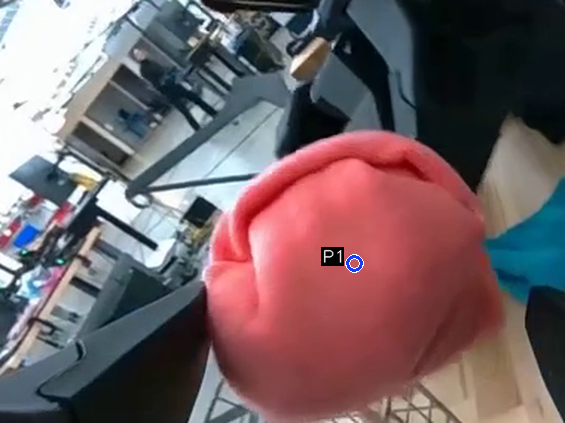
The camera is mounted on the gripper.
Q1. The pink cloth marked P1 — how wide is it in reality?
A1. Just about 0.06 m.

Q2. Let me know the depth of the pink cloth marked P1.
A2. It's about 0.09 m away.

